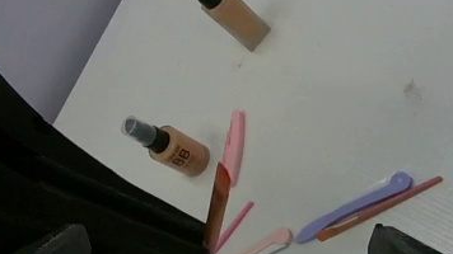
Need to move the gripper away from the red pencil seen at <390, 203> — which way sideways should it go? left
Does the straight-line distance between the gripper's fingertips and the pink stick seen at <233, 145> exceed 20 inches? no
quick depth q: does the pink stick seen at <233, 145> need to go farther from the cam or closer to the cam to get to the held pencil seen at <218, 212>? closer
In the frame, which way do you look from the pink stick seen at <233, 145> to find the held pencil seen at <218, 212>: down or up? down
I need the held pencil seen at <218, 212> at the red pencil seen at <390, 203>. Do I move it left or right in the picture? right
